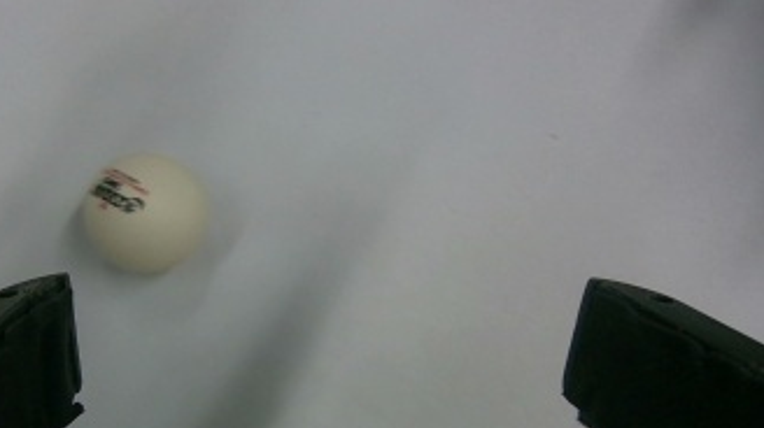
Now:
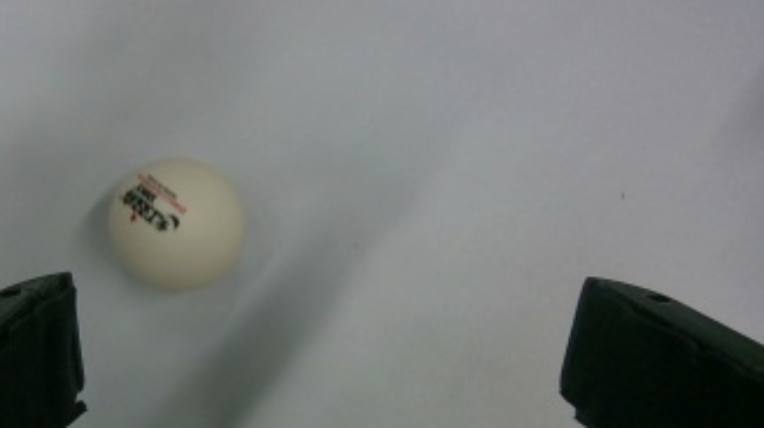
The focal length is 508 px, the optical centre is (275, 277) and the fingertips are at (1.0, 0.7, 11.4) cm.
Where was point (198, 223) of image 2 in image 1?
[162, 205]
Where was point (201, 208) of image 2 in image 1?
[164, 192]
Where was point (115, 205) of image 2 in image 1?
[87, 199]
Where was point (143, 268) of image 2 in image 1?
[113, 251]
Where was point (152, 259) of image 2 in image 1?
[121, 240]
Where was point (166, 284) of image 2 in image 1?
[136, 266]
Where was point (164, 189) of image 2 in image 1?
[127, 177]
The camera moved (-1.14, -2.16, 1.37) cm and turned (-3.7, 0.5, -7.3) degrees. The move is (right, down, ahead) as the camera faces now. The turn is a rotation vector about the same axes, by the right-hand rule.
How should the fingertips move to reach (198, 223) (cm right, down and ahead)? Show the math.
Match in image 1: (162, 205)
Lens distortion: small
Corrected for the turn = (162, 205) rotated by (3.7, -0.5, 7.3) degrees = (168, 157)
Parallax in y = 157 - 223 = -66 px
Pixels from centre = 157 - 277 = -120 px
Depth = (focal length * move down - pixels from centre * move ahead) / parallax = (508 * (-2.16) - (-120) * 1.37) / (-66) = (-1097.28 - (-164.4)) / (-66) = -932.88 / (-66) = 14.1 cm
Right of the camera = (x - centre x) * depth / focal length = (198 - 275) * 14.1 / 508 = -2.1 cm
Down from the camera = (y - centre y) * depth / focal length = (223 - 277) * 14.1 / 508 = -1.5 cm
From the fingertips = (right, down, depth) - fingertips = (-2.1, -1.5, 14.1) - (1.0, 0.7, 11.4) = (-3.1, -2.2, 2.7) cm
Between the fingers? no
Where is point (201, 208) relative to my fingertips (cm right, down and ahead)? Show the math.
Match in image 1: (164, 192)
Lens distortion: small
Corrected for the turn = (164, 192) rotated by (3.7, -0.5, 7.3) degrees = (172, 144)
Parallax in y = 144 - 208 = -64 px
Pixels from centre = 144 - 277 = -133 px
Depth = (focal length * move down - pixels from centre * move ahead) / parallax = (508 * (-2.16) - (-133) * 1.37) / (-64) = (-1097.28 - (-182.21)) / (-64) = -915.07 / (-64) = 14.3 cm
Right of the camera = (x - centre x) * depth / focal length = (201 - 275) * 14.3 / 508 = -2.1 cm
Down from the camera = (y - centre y) * depth / focal length = (208 - 277) * 14.3 / 508 = -1.9 cm
From the fingertips = (right, down, depth) - fingertips = (-2.1, -1.9, 14.3) - (1.0, 0.7, 11.4) = (-3.1, -2.6, 2.9) cm
Between the fingers? no
